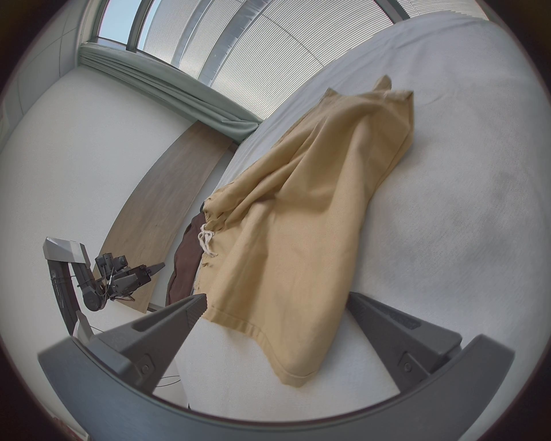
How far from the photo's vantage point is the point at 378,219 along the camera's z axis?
0.088 meters

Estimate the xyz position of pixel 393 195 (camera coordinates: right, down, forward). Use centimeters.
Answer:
(8.2, -1.7, 8.5)

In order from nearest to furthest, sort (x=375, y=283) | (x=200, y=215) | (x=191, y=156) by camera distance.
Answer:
(x=375, y=283) → (x=200, y=215) → (x=191, y=156)

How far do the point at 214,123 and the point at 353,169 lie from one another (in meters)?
1.316

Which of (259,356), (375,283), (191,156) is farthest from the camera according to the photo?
(191,156)

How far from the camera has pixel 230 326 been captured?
0.404 feet

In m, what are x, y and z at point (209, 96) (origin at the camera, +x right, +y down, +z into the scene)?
(-0.498, -0.959, 0.889)

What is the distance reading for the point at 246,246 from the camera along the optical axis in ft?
0.540

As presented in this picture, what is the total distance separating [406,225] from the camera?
0.234ft

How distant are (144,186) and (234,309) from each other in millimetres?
1066

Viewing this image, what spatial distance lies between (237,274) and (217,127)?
1.303m

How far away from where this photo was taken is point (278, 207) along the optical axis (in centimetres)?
19.5

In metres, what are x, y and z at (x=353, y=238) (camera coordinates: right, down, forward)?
(0.047, 0.011, 0.082)

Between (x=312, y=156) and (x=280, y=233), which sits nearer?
(x=312, y=156)

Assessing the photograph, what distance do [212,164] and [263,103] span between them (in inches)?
25.47

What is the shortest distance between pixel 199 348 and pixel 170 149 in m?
1.238

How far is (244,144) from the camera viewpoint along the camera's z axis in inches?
40.41

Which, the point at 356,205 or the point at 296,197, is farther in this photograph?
the point at 296,197

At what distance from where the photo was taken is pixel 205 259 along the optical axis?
333mm

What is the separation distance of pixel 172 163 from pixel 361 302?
1237 millimetres

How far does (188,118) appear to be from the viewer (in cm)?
104.8

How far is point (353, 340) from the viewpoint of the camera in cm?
6.4

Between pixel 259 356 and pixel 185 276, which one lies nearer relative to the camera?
pixel 259 356
